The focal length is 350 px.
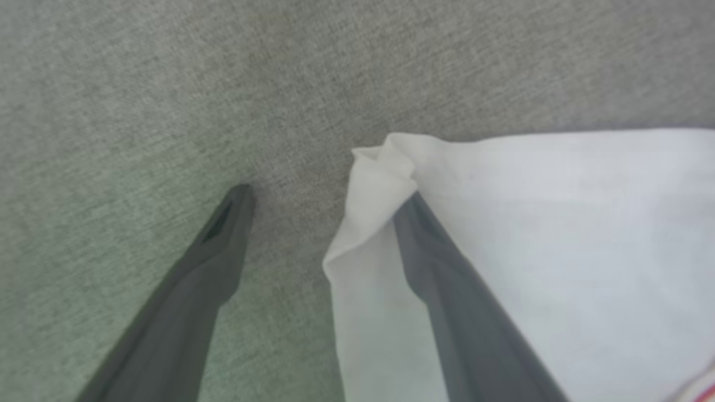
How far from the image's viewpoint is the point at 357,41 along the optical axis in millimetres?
105

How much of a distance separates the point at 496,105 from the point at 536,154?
0.02m

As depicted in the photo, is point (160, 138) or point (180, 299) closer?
point (180, 299)

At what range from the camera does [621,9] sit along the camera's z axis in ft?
0.36

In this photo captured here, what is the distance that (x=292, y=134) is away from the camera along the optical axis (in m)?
0.11

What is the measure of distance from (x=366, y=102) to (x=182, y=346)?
8.2 centimetres

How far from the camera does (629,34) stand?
0.370 ft

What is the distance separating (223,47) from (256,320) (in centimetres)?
9.0

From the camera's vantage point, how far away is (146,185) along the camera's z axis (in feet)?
0.35

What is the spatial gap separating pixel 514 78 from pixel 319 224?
80 millimetres

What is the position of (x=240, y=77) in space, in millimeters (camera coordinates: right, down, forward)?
(-36, -38, 104)

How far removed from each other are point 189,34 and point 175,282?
74mm

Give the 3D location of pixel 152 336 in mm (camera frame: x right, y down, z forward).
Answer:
(-37, 24, 62)

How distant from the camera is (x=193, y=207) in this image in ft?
0.36

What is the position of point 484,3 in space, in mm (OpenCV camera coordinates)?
(41, -62, 107)

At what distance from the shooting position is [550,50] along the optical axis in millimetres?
112

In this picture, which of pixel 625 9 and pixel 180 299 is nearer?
pixel 180 299

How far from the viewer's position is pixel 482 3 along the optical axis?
0.11m

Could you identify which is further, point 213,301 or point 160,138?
point 160,138

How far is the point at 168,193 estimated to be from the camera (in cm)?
10.8

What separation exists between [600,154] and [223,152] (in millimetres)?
117
